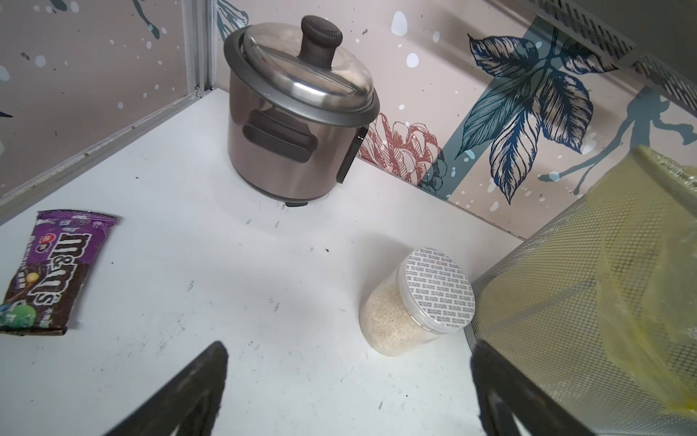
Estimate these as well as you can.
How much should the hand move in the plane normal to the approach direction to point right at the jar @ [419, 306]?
Move the gripper 0.069 m to the right and 0.090 m down.
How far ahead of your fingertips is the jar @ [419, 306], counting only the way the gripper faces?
The jar @ [419, 306] is 0.106 m ahead.
